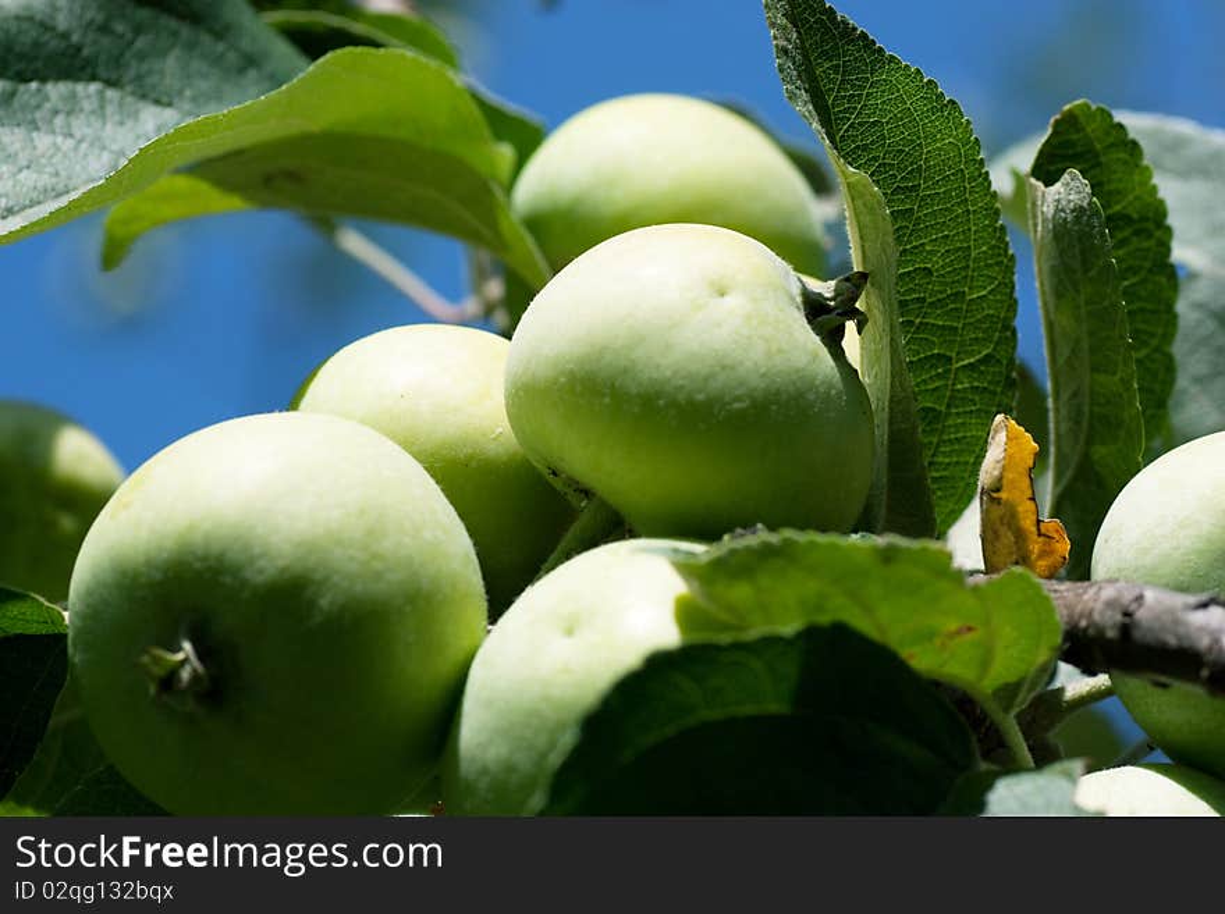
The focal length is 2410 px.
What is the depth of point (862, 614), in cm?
30.2
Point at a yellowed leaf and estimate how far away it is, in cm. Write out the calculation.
Pixel: (1015, 507)
Endpoints: (996, 416), (1039, 576)
Apparent span = sqrt((1039 - 996)**2 + (576 - 416)**2) = 166 px
Real span ~ 2.4 cm
Distance from the camera = focal length * real span / apparent span = 2410 * 2.4 / 166 = 34.8 cm
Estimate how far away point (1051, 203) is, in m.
0.374
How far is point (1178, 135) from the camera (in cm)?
50.7
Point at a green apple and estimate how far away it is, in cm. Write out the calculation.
Pixel: (277, 622)
Endpoints: (110, 756), (436, 488)
Apparent span = sqrt((436 - 110)**2 + (756 - 488)**2) = 422 px
Real span ~ 5.4 cm
Distance from the camera = focal length * real span / apparent span = 2410 * 5.4 / 422 = 30.8 cm
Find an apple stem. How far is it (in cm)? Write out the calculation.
Pixel: (1064, 704)
Endpoints: (1021, 726), (1110, 679)
Apparent span = sqrt((1110 - 1021)**2 + (726 - 679)**2) = 101 px
Real span ~ 1.4 cm
Distance from the camera = focal length * real span / apparent span = 2410 * 1.4 / 101 = 33.4 cm
